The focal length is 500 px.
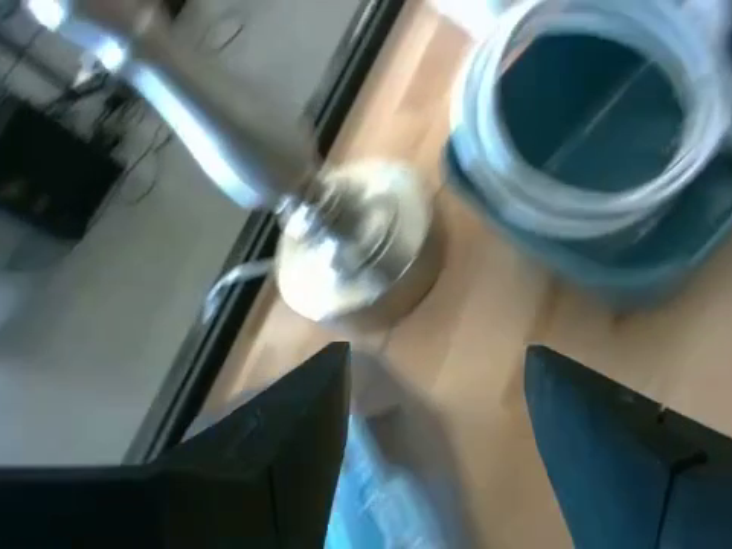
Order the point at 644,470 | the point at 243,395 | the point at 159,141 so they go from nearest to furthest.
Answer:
the point at 644,470, the point at 243,395, the point at 159,141

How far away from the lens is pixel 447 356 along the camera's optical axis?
1.054ft

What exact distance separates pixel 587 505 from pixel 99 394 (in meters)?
2.253

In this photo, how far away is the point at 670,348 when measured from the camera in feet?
0.847

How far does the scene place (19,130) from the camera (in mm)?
2323

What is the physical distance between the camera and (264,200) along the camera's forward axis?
0.282m

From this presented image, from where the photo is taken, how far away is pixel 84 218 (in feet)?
8.474

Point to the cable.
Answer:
(590, 124)

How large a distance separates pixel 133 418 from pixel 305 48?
1.851 metres

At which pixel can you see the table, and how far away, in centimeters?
(433, 443), 30.3 centimeters

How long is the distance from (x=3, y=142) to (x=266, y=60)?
1.259m

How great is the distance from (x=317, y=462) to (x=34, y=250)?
3201 mm

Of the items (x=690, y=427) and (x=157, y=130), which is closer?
(x=690, y=427)

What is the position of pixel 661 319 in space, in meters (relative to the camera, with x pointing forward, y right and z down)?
(0.266, 0.165, 0.025)

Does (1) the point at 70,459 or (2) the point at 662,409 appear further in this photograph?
(1) the point at 70,459

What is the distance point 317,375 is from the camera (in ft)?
0.292

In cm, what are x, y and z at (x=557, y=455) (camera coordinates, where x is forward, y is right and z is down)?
(8.8, 3.5, 3.3)

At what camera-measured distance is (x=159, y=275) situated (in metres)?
2.138

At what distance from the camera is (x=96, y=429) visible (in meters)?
1.926
